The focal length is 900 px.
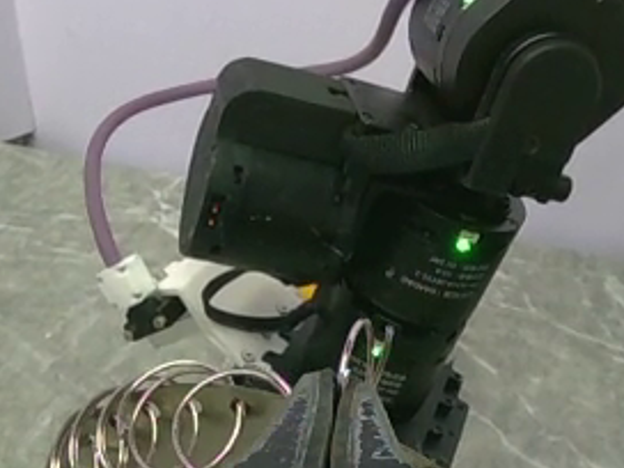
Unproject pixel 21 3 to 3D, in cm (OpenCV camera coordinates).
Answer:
(-27.8, -22.1, 90.4)

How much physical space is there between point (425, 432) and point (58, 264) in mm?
416

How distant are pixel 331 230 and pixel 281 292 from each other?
0.262 feet

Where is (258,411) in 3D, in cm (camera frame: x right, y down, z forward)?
(-1.0, 3.3, 16.4)

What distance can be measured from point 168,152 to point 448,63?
641mm

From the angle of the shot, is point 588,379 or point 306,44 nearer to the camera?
point 588,379

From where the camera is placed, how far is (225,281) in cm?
39.3

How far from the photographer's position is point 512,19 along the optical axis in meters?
0.283

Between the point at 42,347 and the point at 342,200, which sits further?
the point at 42,347

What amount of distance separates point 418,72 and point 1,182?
0.597 metres

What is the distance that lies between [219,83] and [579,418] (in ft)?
1.102

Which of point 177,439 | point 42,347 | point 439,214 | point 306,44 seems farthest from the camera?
point 306,44

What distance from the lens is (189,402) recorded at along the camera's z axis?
170mm

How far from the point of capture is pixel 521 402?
0.550m

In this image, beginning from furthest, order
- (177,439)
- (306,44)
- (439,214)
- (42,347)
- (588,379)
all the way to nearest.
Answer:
(306,44)
(42,347)
(588,379)
(439,214)
(177,439)

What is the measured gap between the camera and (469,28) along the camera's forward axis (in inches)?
11.36

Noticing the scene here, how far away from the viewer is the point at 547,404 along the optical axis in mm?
547

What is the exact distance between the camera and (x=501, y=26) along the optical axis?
11.19 inches

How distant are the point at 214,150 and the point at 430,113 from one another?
3.01 inches

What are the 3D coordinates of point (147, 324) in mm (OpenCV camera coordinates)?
(-71, 40, 397)

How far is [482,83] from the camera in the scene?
0.295 metres

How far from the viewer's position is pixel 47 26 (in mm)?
904

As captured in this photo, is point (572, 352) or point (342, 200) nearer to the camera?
point (342, 200)
